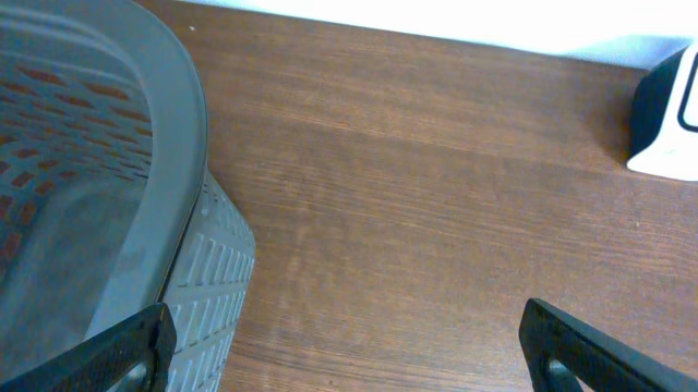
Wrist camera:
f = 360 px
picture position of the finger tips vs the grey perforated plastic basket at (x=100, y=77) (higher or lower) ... Lower.
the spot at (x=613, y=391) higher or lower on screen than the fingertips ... Lower.
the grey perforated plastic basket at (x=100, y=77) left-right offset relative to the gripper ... Left 13.8cm.
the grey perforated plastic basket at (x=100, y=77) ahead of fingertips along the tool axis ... 13.3cm.
